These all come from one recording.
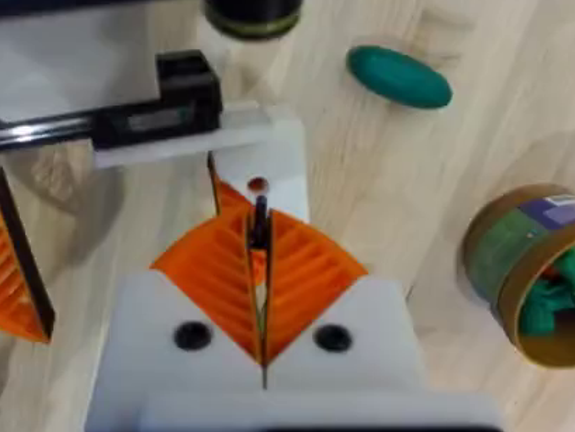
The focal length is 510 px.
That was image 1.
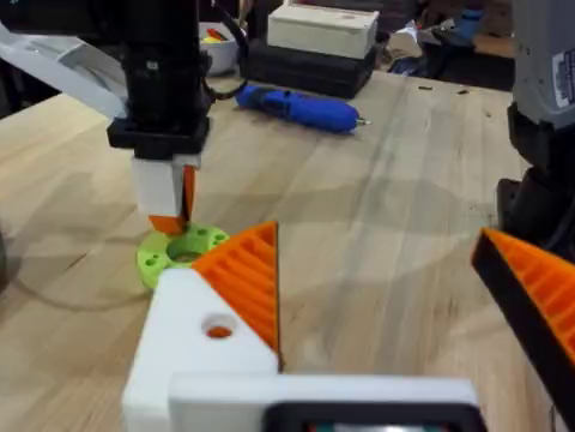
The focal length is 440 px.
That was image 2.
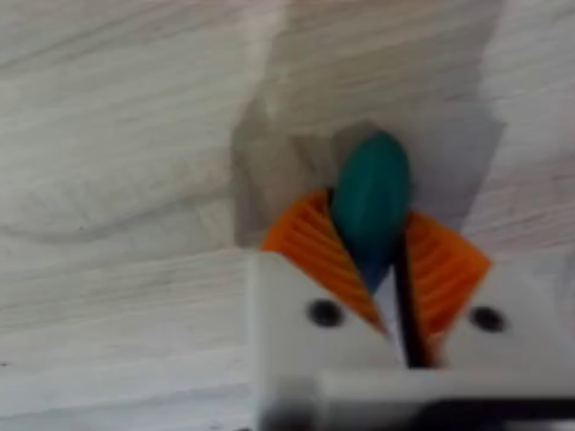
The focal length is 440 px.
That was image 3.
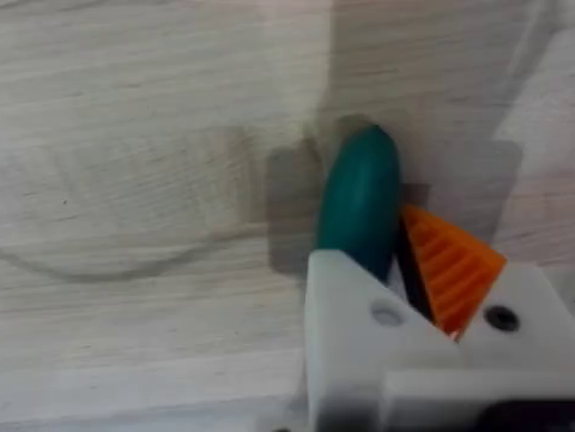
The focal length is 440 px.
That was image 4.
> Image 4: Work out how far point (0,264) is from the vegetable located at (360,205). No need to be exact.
Measured in 3D, the distance from point (0,264) to the vegetable located at (360,205) is 165 millimetres.
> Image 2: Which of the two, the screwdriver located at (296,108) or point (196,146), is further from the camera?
For the screwdriver located at (296,108) versus point (196,146), the deeper object is the screwdriver located at (296,108).
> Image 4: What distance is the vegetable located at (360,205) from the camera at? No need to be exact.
From the lens, the vegetable located at (360,205) is about 178 millimetres away.
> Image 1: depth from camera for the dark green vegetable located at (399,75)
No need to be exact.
The dark green vegetable located at (399,75) appears at a camera distance of 386 millimetres.
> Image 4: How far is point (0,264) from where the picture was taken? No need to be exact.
Looking through the camera, point (0,264) is about 200 millimetres away.
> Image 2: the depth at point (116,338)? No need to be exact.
As far as I can tell, point (116,338) is 338 millimetres from the camera.
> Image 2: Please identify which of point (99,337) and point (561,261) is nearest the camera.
Comparing point (99,337) with point (561,261), the nearer to the camera is point (561,261).
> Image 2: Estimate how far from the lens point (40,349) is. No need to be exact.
The scene depth at point (40,349) is 325 millimetres.
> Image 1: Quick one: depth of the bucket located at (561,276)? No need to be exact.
Relative to the camera, the bucket located at (561,276) sits at a depth of 463 millimetres.
